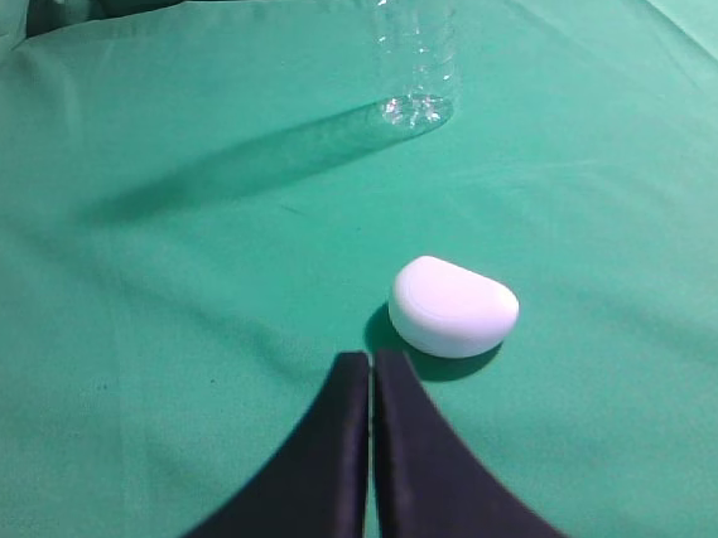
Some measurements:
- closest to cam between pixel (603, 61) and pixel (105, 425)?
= pixel (105, 425)
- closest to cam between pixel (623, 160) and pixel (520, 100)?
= pixel (623, 160)
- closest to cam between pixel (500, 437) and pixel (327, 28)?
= pixel (500, 437)
